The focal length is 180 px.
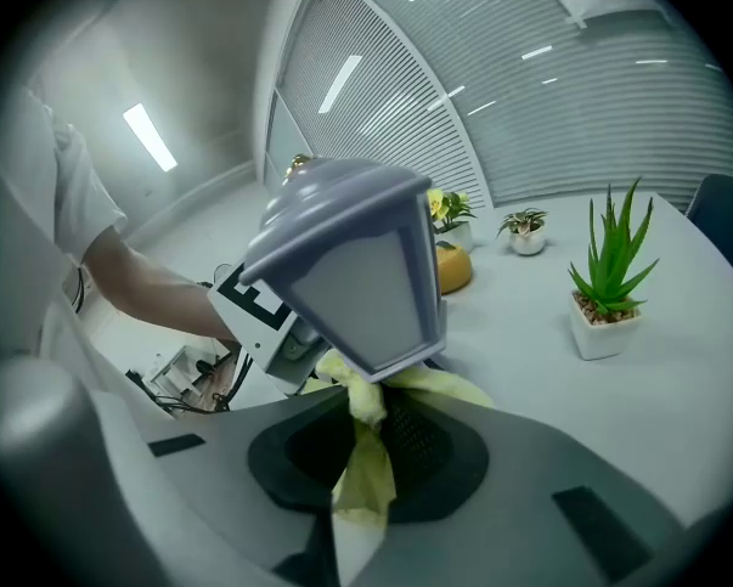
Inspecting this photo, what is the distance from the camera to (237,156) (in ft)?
7.10

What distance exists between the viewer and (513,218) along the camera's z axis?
233mm

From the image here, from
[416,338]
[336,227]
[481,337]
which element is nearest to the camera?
[336,227]

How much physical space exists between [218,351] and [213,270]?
1540 mm

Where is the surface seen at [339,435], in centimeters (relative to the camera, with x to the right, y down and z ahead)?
(-1.4, 7.3, 8.0)

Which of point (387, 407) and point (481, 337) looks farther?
point (481, 337)

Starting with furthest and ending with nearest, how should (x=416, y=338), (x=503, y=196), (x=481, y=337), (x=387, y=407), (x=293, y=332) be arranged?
1. (x=503, y=196)
2. (x=481, y=337)
3. (x=293, y=332)
4. (x=387, y=407)
5. (x=416, y=338)

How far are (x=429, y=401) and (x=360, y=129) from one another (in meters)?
1.23

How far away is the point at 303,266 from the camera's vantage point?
41mm

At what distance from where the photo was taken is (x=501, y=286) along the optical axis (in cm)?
23.0

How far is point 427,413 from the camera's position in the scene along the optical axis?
6.6cm

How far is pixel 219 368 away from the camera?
2818 millimetres

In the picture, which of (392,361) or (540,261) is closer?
(392,361)

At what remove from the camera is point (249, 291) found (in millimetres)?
116

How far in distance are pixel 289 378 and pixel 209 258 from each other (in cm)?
362.1

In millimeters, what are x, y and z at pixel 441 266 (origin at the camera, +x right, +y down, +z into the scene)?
(114, -41, 264)

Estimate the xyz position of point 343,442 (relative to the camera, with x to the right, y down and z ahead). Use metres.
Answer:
(-0.013, 0.081, 0.083)

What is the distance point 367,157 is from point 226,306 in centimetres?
115.2

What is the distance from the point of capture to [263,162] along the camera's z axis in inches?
85.82

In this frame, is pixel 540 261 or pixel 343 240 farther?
pixel 540 261

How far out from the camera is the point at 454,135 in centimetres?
53.5

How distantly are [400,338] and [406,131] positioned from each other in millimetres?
975

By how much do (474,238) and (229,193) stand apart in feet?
12.44
